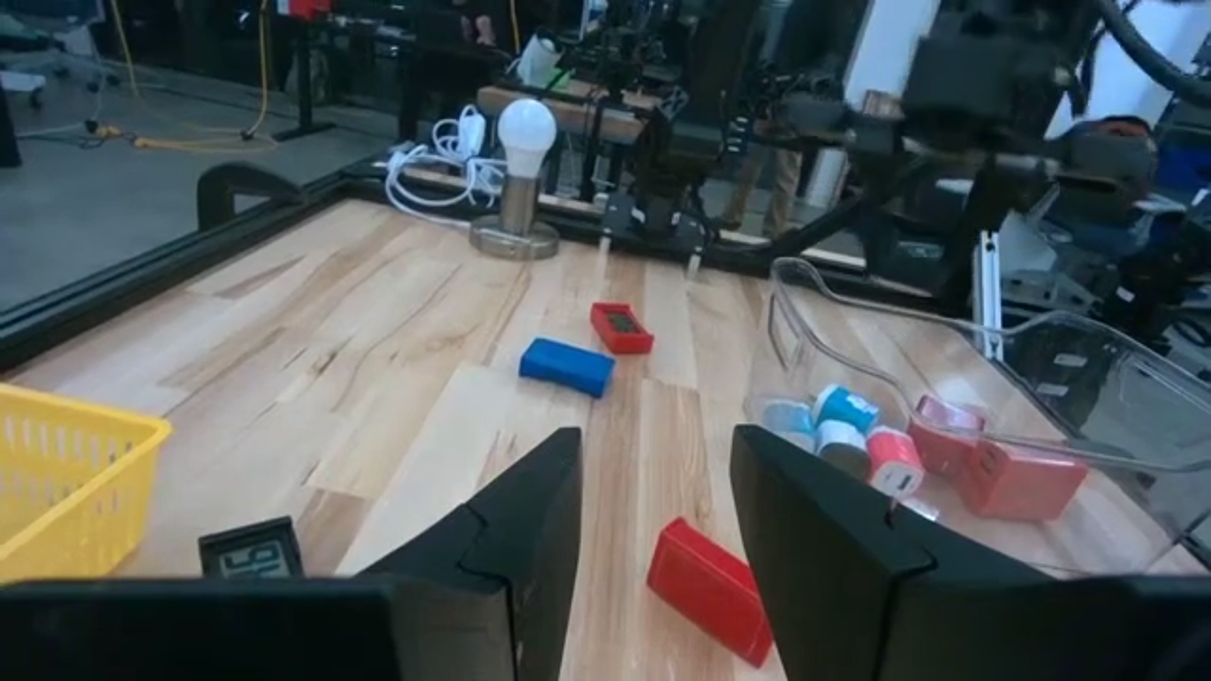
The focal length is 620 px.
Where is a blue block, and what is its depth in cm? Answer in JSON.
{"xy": [557, 362], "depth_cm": 43.7}
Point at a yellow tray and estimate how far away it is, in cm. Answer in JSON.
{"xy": [78, 445], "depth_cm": 24.5}
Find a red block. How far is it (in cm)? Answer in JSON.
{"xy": [1018, 483], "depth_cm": 37.3}
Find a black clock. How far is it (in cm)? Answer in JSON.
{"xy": [250, 551], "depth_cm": 25.3}
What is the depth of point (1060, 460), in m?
0.370
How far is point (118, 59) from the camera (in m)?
4.620
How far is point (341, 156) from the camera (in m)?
4.152
